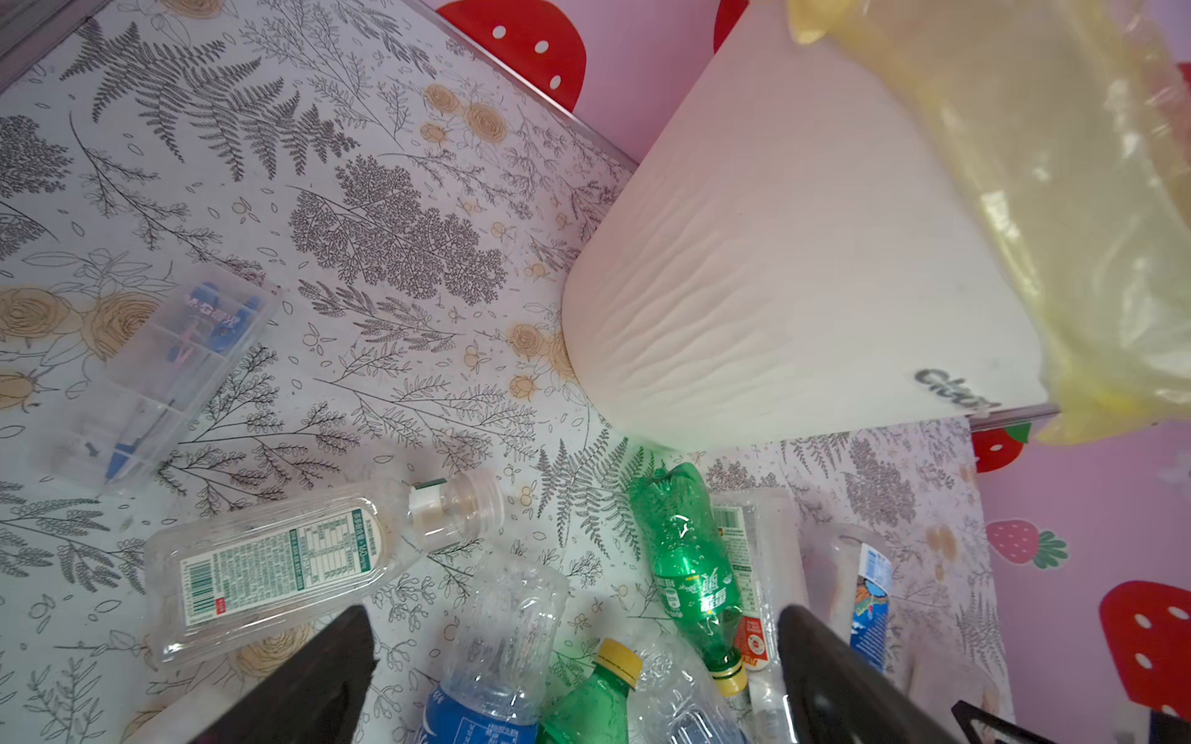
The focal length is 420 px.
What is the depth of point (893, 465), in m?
0.57
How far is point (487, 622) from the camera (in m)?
0.28
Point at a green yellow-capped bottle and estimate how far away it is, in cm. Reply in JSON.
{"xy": [667, 497], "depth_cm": 32.3}
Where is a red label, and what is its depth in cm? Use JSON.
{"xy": [750, 633], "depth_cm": 32.5}
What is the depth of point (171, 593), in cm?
17.7
